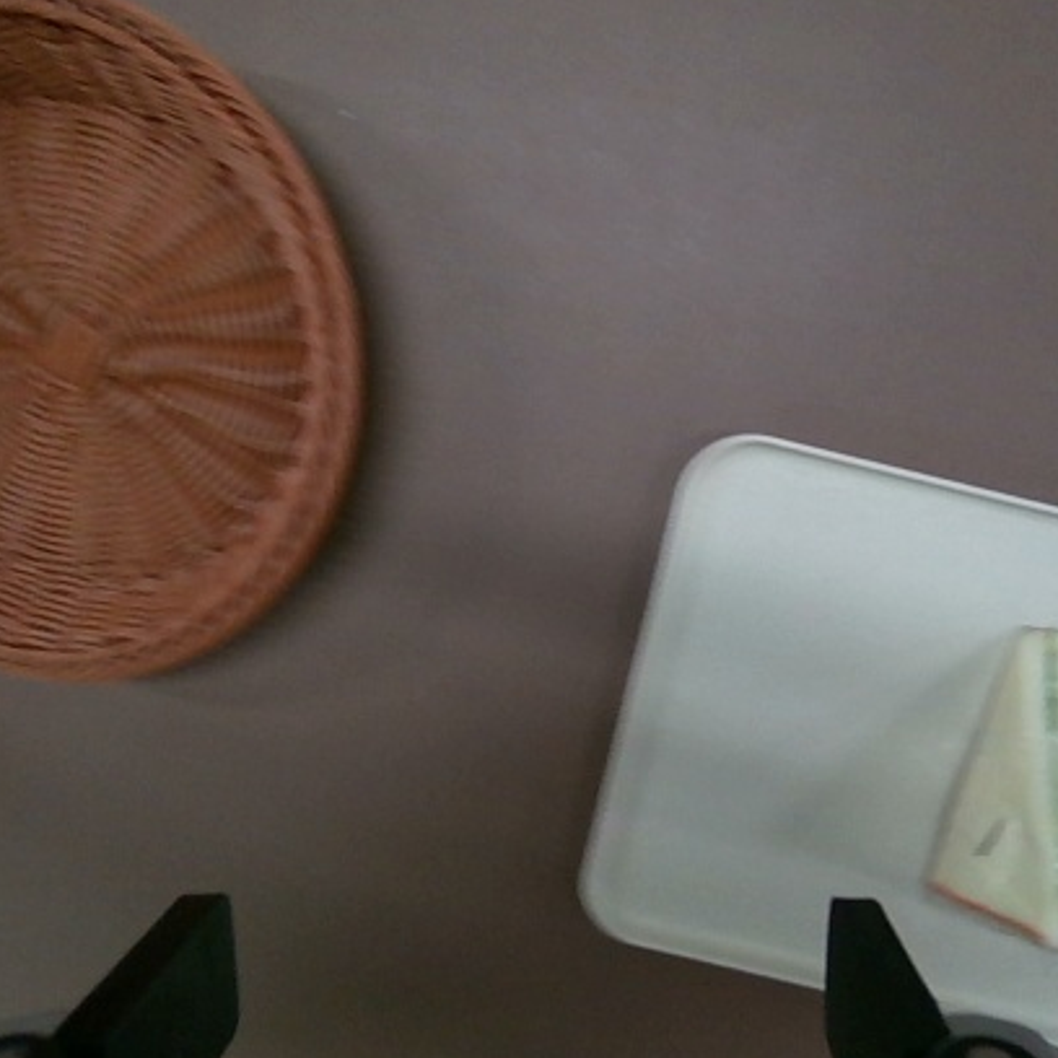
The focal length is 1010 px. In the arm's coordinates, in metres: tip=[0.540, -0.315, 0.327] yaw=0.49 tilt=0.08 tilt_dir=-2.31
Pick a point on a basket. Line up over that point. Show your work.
Basket: at (68, 315)
Going straight down, the gripper lands at: (637, 565)
Gap right in the picture ~ -0.261 m
Gap up in the picture ~ 0.120 m
Picture right, in the arm's axes = (cos(yaw), sin(yaw)) = (cos(0.49), sin(0.49)) = (0.882, 0.471)
Picture up, in the arm's axes = (-sin(yaw), cos(yaw)) = (-0.471, 0.882)
Move = gap right * picture right + gap up * picture up = -0.261 * (0.882, 0.471) + 0.120 * (-0.471, 0.882) = (-0.287, -0.017) m
New position = tip + move = (0.540, -0.315) + (-0.287, -0.017) = (0.253, -0.332) m
Length of the move = sqrt((-0.287)**2 + (-0.017)**2) = 0.288 m
Lined up before the move (within 0.02 m)? 0.288 >= 0.02, so no
